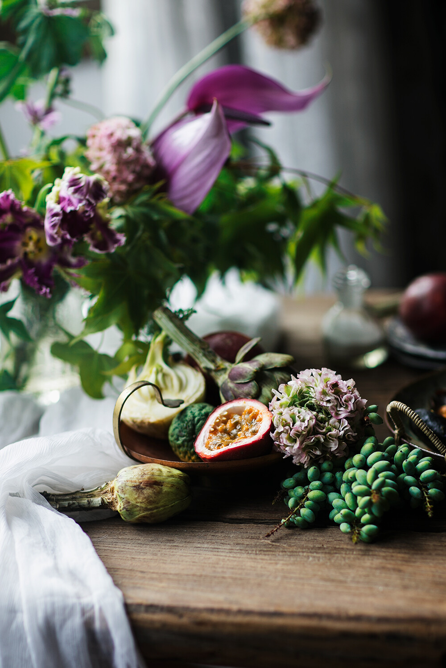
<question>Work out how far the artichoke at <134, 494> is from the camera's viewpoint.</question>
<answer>Approximately 63.3 cm</answer>
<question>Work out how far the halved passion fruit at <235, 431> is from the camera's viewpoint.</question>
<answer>Approximately 66.2 cm</answer>
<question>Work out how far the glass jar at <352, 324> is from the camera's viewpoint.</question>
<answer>Approximately 94.5 cm</answer>
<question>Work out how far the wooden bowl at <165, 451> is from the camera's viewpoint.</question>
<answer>Approximately 71.2 cm</answer>
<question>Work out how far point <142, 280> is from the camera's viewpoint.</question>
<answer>Approximately 77.6 cm</answer>
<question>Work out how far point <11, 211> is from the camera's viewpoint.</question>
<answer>Approximately 71.9 cm</answer>
